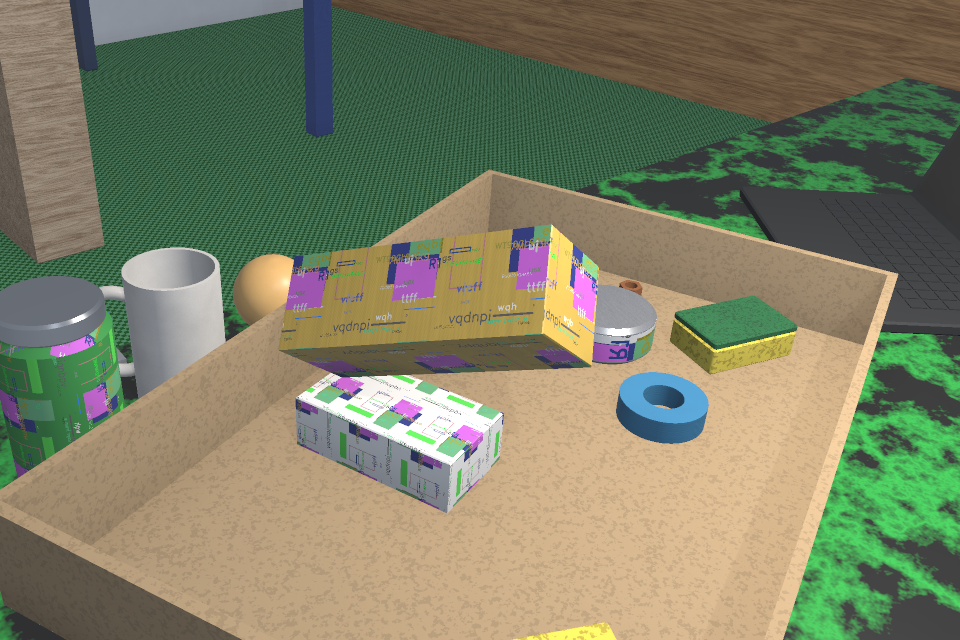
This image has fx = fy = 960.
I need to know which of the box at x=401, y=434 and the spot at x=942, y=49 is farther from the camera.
spot at x=942, y=49

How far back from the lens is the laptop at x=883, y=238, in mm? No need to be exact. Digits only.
1054

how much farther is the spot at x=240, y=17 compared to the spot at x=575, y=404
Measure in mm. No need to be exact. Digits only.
3491

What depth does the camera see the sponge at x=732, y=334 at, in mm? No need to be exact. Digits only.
805

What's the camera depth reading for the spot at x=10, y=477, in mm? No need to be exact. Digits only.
643

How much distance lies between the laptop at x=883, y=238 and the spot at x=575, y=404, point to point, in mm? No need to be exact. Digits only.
499

